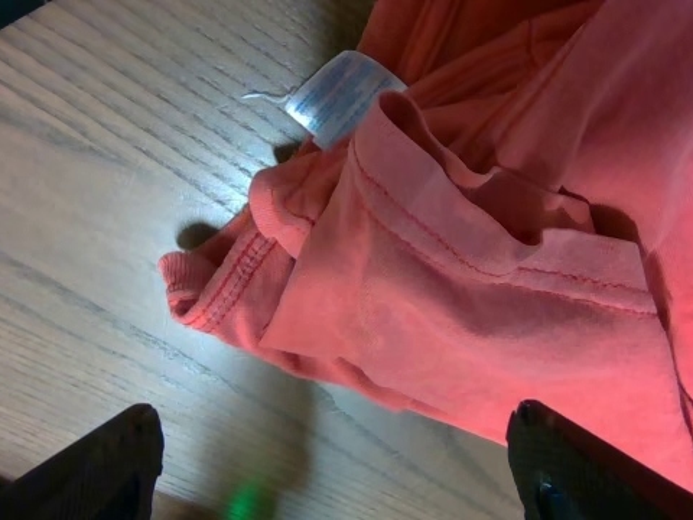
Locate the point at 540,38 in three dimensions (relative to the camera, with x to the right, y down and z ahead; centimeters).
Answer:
(5.3, -6.1, 12.9)

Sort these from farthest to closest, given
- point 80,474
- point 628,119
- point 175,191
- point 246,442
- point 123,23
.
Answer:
1. point 246,442
2. point 175,191
3. point 123,23
4. point 628,119
5. point 80,474

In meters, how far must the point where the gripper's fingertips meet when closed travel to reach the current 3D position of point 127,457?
0.038

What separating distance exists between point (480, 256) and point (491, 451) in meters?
0.148

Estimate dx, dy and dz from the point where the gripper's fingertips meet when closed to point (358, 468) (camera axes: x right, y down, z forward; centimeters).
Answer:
(0.9, 7.0, 13.7)

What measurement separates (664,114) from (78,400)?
0.831 ft

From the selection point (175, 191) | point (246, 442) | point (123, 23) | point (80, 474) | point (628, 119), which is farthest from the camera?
point (246, 442)

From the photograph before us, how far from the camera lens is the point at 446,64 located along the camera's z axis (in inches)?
5.81

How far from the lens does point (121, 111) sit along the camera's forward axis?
0.530 ft

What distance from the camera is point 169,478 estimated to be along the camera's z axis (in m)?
0.241

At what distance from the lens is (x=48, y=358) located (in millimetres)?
209

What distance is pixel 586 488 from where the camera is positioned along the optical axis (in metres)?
0.068

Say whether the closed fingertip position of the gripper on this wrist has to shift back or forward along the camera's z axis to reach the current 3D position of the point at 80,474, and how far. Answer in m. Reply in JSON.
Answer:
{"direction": "back", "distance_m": 0.029}

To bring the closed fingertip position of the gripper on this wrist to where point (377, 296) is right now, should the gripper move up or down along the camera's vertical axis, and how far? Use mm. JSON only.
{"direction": "up", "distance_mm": 24}

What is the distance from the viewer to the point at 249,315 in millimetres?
158

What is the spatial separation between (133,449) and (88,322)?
0.454 feet

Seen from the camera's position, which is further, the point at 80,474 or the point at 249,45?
the point at 249,45

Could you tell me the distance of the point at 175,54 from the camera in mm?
153

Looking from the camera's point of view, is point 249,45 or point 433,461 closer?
point 249,45

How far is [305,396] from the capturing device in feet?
0.702

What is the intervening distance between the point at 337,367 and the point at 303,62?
4.30 inches

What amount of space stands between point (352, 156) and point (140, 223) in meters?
0.107

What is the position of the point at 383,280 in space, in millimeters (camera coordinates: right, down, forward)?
(10, 5, 123)

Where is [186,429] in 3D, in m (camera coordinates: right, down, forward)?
(-0.078, 0.082, 0.225)

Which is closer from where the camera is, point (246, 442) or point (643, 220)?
point (643, 220)

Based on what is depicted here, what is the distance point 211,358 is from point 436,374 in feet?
0.337

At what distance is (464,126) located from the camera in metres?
0.127
